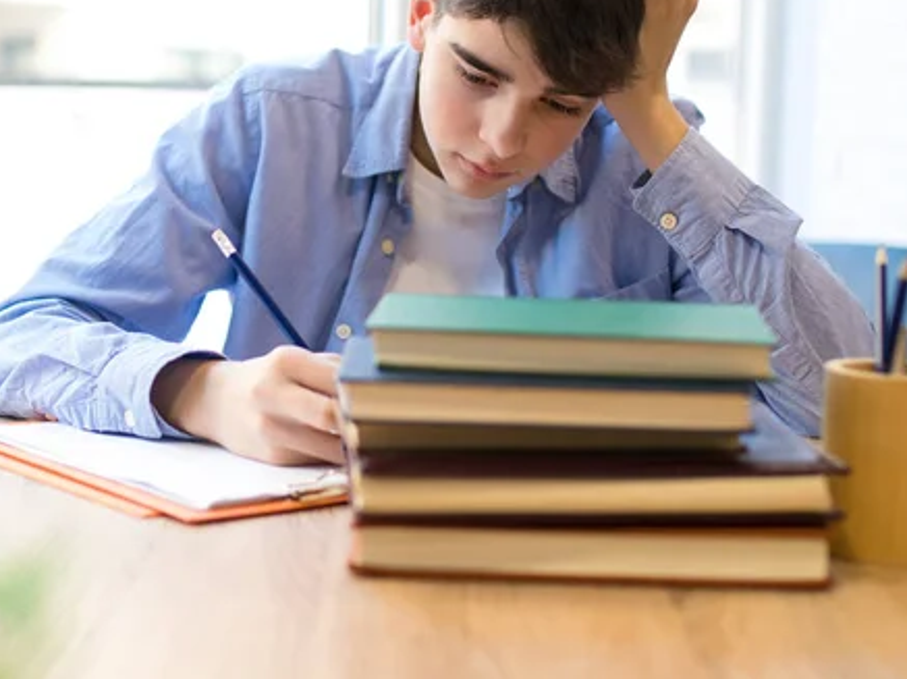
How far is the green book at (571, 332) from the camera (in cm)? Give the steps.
Endpoints: (367, 329), (773, 344)
Actual span ~ 20.8 cm
Span in pixels = sqrt((773 - 367)**2 + (344 - 329)**2) = 406 px
Focal length ~ 1490 px
Depth = focal length * actual span / span in pixels = 1490 * 20.8 / 406 = 76.3 cm
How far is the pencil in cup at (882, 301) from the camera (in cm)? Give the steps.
Endpoints: (881, 246), (881, 370)
Actual span ~ 6.8 cm
Span in pixels = 370 - 246 = 124 px
Depth = focal length * actual span / span in pixels = 1490 * 6.8 / 124 = 81.7 cm
